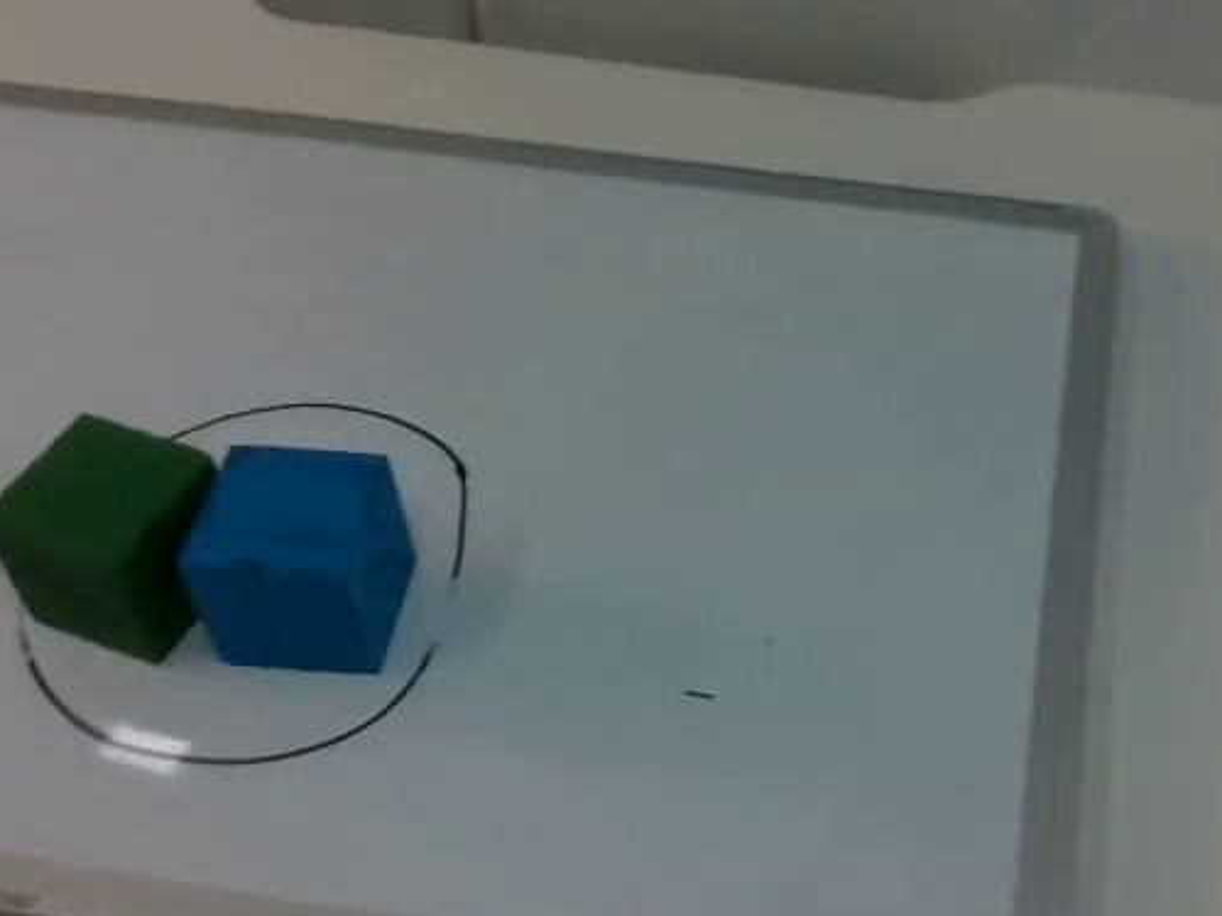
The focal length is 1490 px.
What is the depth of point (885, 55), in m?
0.728
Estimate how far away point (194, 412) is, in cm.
54.8
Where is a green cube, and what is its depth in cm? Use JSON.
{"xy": [96, 520], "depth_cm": 44.6}
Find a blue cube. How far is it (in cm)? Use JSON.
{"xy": [297, 557], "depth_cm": 43.3}
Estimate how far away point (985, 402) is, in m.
0.553
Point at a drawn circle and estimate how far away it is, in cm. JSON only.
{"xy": [194, 709], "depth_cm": 46.1}
